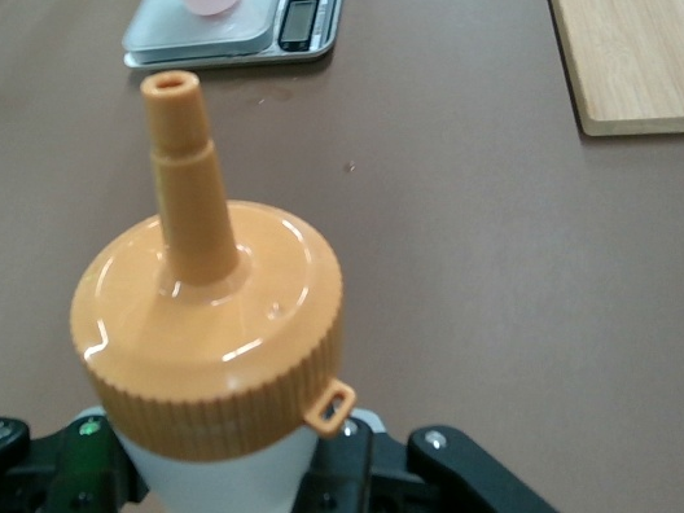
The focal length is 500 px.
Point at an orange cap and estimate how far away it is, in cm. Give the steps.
Location: (206, 312)
Endpoints: (180, 73), (224, 457)
Size in pixels = √((224 - 180)² + (457 - 73)²) = 387 px
Physical size ≈ 6.6 cm
Distance = focal length · physical size / size in pixels = 500 · 6.6 / 387 = 8.5 cm
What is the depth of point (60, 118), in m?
0.489
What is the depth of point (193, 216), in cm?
8.5
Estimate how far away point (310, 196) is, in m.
0.365
